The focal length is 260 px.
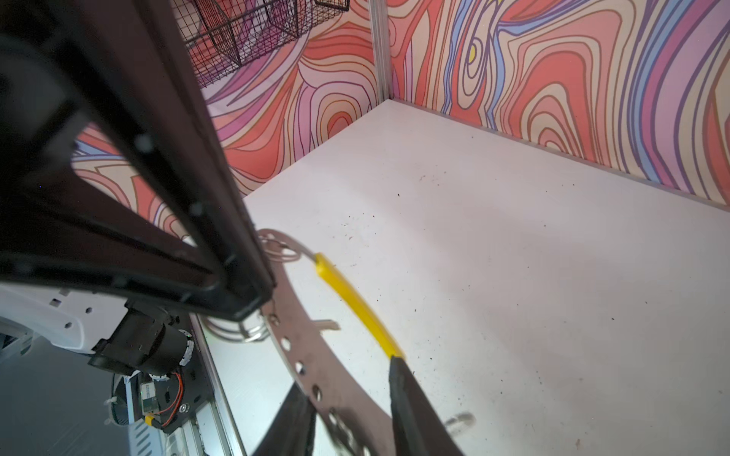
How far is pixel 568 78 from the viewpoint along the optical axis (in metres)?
0.468

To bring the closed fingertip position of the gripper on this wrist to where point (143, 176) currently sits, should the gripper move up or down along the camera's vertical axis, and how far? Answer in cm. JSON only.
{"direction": "up", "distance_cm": 6.0}

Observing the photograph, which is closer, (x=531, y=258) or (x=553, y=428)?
(x=553, y=428)

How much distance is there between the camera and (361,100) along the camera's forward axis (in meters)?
0.795

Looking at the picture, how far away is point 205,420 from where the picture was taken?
35.0 cm

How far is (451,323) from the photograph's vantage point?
14.23 inches

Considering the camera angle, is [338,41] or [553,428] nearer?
[553,428]

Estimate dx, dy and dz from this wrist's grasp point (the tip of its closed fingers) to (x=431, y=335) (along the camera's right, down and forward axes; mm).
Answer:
(115, 92, 263)

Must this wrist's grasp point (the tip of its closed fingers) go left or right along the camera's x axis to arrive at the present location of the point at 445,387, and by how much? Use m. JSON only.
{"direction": "right", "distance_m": 0.120}

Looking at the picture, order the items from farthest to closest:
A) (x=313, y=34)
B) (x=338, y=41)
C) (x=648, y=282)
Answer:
(x=338, y=41) > (x=313, y=34) > (x=648, y=282)

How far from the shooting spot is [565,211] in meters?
0.433

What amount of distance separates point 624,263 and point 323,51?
28.23 inches

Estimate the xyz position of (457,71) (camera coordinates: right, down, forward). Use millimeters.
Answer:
(262, -358, 625)

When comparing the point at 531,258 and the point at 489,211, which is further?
the point at 489,211

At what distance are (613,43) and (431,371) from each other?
55.1 cm

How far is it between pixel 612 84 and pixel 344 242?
52.3cm

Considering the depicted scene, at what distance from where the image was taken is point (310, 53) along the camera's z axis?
0.634m

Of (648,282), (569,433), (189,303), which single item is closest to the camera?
(189,303)

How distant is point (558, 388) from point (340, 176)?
0.507 m

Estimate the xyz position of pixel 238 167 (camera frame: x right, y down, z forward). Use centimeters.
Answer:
(-28.7, -14.5, 65.3)

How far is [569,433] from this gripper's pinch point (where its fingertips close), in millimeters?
332

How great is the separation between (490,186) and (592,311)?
247mm

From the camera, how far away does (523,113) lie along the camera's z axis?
22.00 inches

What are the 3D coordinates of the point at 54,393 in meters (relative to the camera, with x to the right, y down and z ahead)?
(-0.486, 0.256, 0.418)

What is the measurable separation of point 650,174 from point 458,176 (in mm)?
317

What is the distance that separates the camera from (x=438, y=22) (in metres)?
0.597

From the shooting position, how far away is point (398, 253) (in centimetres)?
45.0
